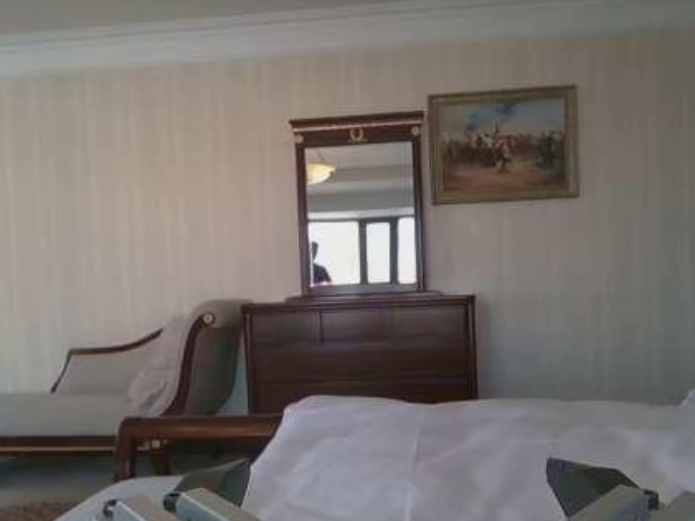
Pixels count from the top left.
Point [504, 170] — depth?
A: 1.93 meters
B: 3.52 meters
B: 3.52 meters

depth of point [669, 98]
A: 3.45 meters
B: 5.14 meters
A: 3.45 meters

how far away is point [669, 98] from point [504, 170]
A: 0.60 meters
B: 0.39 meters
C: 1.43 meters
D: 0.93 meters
D: 0.93 meters

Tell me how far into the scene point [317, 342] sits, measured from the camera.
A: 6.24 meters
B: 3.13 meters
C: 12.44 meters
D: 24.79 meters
B: 3.13 meters

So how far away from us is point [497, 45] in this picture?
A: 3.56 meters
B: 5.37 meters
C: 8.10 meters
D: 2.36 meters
A: 3.56 meters

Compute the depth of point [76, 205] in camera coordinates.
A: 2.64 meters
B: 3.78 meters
B: 3.78 meters

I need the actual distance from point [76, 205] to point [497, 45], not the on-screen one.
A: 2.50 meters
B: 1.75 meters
A: 2.50 meters

